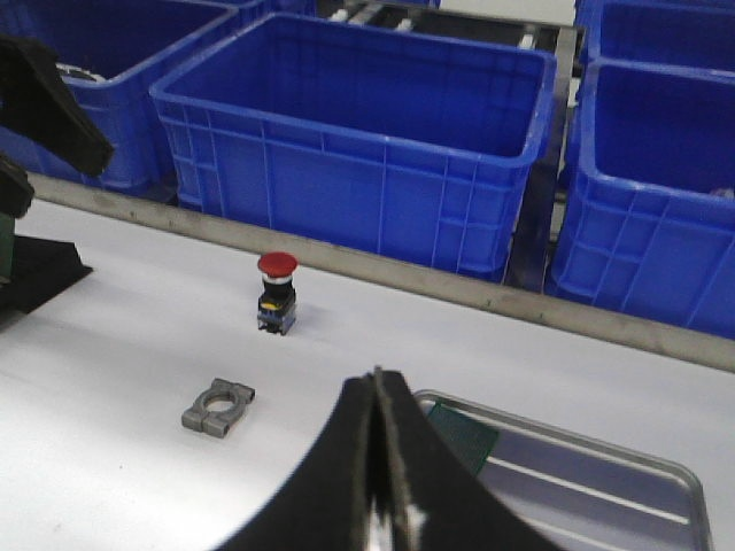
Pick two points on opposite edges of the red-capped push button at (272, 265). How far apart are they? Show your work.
True size ≈ 3.8 cm
Opposite edges: (257, 265), (298, 265)
Apparent size = 298 − 257 = 41 px
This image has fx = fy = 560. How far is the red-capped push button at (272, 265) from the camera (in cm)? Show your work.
Depth = focal length × true size / apparent size = 560 × 3.8 / 41 = 51.9 cm
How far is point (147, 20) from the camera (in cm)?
91.3
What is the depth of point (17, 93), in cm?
31.9
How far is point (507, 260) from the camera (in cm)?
65.3
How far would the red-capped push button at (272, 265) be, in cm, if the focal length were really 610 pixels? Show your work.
Depth = focal length × true size / apparent size = 610 × 3.8 / 41 = 56.5 cm
